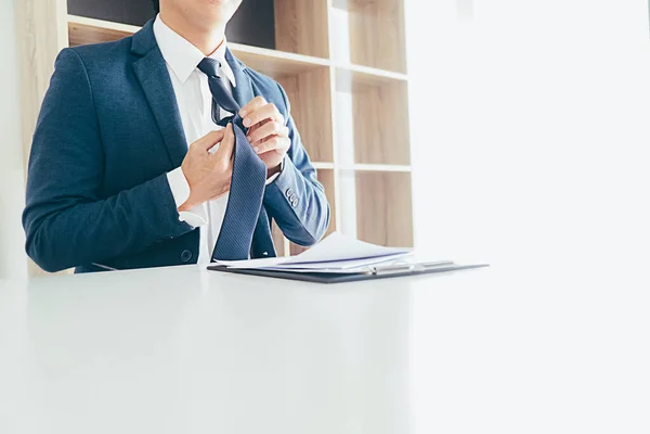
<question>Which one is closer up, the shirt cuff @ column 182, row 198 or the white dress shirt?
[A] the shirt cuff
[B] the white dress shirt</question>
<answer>[A]</answer>
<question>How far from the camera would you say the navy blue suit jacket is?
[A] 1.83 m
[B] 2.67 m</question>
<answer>[A]</answer>
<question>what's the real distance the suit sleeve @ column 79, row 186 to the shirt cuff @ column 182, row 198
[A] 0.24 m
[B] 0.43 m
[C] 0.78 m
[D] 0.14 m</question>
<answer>[A]</answer>
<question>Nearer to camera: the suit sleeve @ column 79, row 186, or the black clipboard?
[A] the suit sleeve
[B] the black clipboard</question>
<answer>[B]</answer>
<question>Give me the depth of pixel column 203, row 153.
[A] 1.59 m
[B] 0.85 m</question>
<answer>[A]</answer>
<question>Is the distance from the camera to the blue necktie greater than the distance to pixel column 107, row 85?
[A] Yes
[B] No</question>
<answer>[B]</answer>
